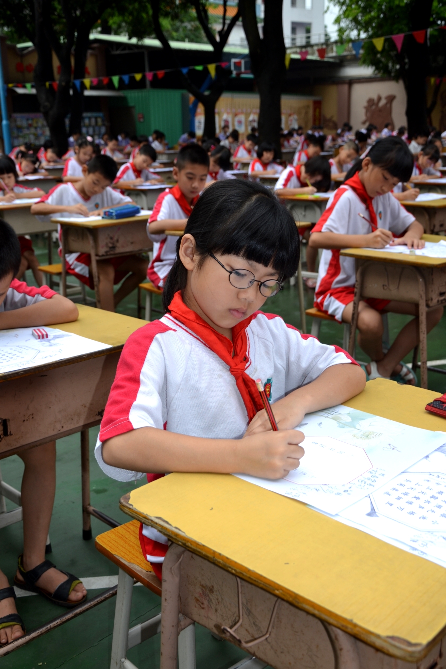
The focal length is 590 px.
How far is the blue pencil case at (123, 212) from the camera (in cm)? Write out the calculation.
Edge pixels: (102, 215), (140, 208)
Actual span: about 24.1 cm
Span in the image = sqrt((140 - 102)^2 + (215 - 208)^2) = 39 px
Distance from the camera = focal length * actual span / span in the image = 590 * 24.1 / 39 = 364.6 cm
